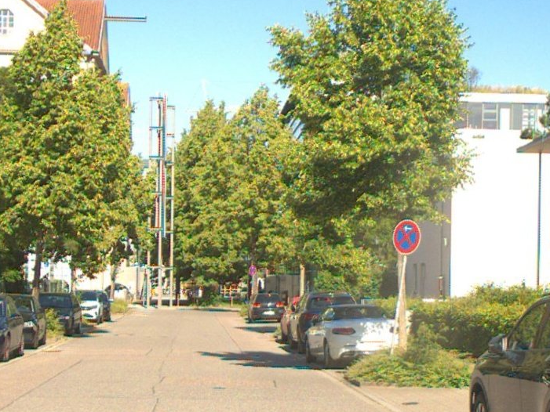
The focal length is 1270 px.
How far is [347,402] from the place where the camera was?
1934 cm

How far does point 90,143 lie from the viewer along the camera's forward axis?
125 ft

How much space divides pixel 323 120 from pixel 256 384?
499cm

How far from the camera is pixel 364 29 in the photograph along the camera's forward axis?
24301 mm

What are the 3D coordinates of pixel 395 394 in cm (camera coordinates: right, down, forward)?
(197, 295, 2068)

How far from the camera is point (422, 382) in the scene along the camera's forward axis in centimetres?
2212

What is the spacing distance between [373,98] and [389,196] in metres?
2.36

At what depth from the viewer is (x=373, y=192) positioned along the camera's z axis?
24.0 metres

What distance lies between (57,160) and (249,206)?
40.9 metres

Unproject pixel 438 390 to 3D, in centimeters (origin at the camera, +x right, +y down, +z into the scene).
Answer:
(271, 292, 2089)

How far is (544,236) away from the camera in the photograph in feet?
194

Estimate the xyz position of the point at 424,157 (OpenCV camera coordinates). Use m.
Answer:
(2.86, -0.87, 24.56)

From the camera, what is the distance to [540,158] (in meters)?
49.1

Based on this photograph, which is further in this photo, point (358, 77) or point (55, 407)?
point (358, 77)

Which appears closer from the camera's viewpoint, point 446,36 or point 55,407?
point 55,407

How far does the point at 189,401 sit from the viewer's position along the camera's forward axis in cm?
1866

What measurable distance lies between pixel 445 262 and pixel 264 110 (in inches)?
911

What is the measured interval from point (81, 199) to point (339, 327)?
13.6 metres

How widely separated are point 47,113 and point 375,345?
17.9 meters

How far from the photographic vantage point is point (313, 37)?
2454 cm
